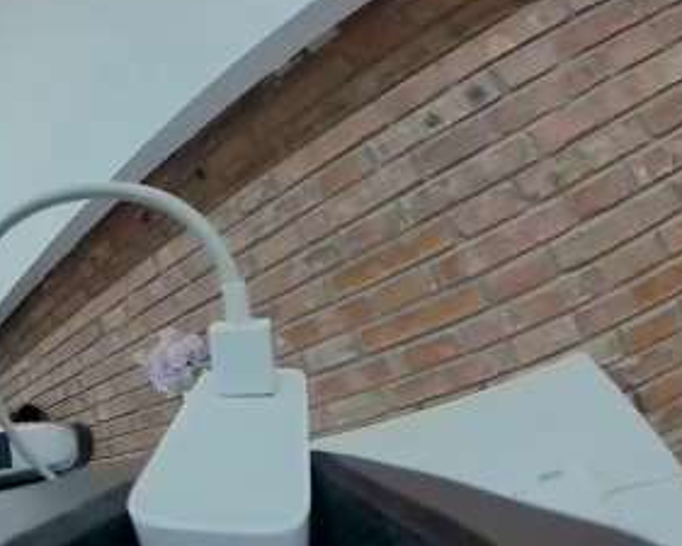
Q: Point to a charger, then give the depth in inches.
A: (226,513), 2.7 inches
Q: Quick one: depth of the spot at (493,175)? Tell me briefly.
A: The range from the camera to the spot at (493,175) is 23.7 inches.
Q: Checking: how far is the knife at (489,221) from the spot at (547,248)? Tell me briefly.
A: I can't spot any knife.
